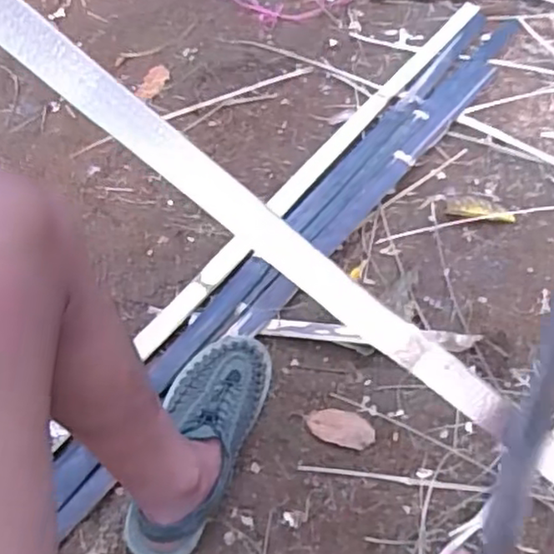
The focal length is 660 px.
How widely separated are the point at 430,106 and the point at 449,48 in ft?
0.589

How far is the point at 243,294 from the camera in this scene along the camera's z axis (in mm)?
933

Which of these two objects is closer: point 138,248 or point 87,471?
point 87,471

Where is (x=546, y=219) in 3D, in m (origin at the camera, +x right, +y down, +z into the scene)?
(0.411, -0.089, 1.012)

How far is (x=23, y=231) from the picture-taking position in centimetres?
43.7

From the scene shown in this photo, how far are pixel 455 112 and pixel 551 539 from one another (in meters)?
0.684

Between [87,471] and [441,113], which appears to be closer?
[87,471]

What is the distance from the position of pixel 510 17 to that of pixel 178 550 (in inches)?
45.29

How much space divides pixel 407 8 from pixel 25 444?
1.168 meters

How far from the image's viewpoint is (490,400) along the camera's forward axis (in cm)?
45.2

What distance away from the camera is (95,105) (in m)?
0.350

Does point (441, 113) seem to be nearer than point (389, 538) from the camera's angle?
No

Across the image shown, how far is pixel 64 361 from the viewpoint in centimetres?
50.0

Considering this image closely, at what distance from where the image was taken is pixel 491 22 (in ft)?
4.241

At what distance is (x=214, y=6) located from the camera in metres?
1.383

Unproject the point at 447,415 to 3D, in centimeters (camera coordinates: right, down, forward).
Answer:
(22.0, 17.9, 85.5)

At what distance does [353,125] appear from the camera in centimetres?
112.8

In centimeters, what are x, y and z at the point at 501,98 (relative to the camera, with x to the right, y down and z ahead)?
(39.6, -31.6, 116.9)

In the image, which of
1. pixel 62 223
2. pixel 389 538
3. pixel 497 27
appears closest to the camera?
pixel 62 223

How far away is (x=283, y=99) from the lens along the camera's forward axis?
1.214 metres

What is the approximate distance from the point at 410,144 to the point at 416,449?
0.504 metres

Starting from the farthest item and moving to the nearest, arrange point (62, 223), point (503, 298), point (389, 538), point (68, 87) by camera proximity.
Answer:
point (503, 298) → point (389, 538) → point (62, 223) → point (68, 87)

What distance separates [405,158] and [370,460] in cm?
49.1
